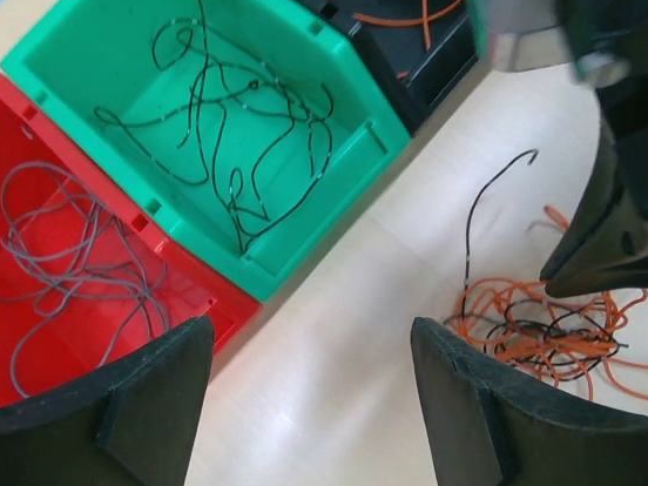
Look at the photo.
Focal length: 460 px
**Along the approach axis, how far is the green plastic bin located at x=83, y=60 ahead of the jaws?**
Around 17.6 centimeters.

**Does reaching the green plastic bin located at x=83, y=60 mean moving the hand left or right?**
Left.

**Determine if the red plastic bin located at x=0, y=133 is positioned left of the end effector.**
Yep.

